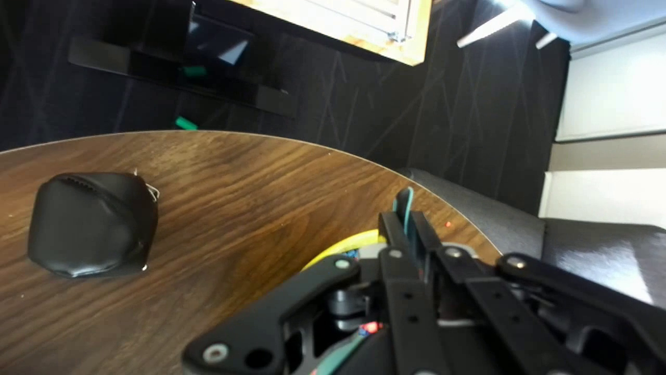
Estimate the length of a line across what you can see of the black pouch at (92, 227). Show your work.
True size: about 5.1 cm
Opposite edges: (92, 173), (92, 276)
Apparent size = 276 - 173 = 103 px
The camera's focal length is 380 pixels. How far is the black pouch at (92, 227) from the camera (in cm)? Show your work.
Depth = focal length * true size / apparent size = 380 * 5.1 / 103 = 18.8 cm
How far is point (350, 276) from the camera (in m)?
0.116
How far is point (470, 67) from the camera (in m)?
1.638
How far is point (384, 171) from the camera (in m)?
0.313
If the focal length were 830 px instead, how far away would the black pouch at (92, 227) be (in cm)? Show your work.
Depth = focal length * true size / apparent size = 830 * 5.1 / 103 = 41.1 cm
